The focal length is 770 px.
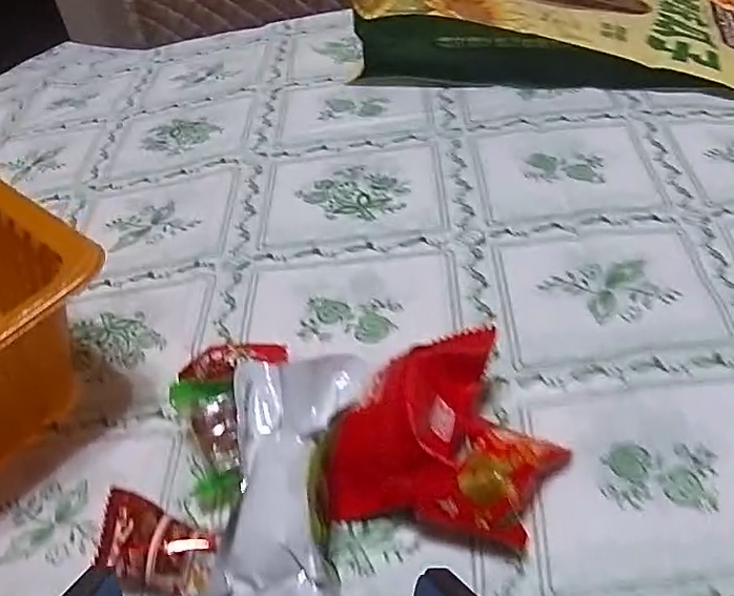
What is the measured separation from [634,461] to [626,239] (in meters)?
0.113

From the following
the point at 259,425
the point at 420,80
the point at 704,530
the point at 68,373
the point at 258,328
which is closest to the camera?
the point at 704,530

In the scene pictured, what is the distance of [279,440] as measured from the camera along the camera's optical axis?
232mm

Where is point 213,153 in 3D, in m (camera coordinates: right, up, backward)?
(-0.082, 0.080, -0.420)

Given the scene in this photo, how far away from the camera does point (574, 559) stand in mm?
212

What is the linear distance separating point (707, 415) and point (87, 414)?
0.737 ft

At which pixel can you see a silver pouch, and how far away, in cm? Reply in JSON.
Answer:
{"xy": [276, 550], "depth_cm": 20.8}

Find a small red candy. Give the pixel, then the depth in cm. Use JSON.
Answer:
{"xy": [147, 542], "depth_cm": 22.0}

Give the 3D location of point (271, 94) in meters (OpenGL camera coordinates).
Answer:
(-0.055, 0.125, -0.466)

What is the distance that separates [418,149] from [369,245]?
7.8 cm

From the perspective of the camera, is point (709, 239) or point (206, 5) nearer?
point (709, 239)

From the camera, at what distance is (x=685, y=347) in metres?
0.266

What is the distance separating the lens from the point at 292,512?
0.698 ft

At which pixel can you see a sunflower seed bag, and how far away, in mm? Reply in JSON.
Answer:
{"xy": [564, 22], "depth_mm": 413}

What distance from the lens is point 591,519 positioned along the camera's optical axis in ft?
0.725

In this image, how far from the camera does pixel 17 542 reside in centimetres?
24.2

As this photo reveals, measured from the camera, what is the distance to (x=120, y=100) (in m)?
0.504

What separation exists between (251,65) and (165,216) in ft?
0.560

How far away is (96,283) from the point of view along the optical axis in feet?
1.151
